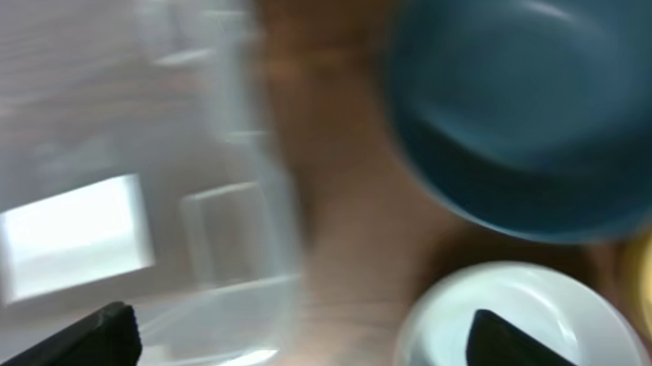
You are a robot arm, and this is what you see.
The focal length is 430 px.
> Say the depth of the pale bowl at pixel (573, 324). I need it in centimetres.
~26.0 centimetres
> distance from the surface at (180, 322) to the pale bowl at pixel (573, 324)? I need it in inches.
~9.9 inches
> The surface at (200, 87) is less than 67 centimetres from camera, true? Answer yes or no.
yes
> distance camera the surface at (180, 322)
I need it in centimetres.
~29.3 centimetres
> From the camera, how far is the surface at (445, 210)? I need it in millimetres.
~275 millimetres
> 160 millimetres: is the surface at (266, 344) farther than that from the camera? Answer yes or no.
yes
